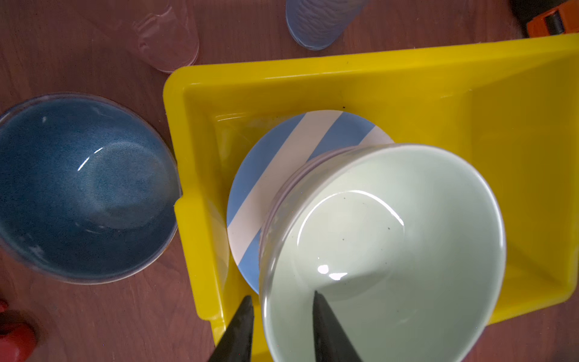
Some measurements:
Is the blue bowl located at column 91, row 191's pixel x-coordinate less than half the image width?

Yes

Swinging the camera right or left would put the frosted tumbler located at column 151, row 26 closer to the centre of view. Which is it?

Left

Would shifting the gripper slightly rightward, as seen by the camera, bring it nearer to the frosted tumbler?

No

